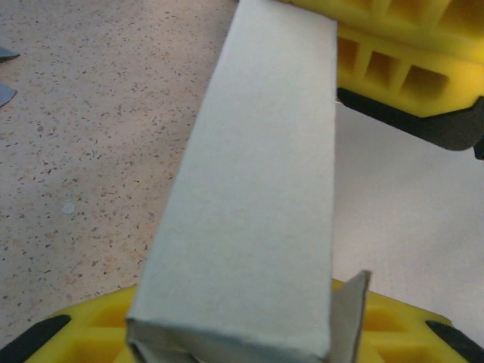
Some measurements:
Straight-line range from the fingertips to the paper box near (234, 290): 57 mm.
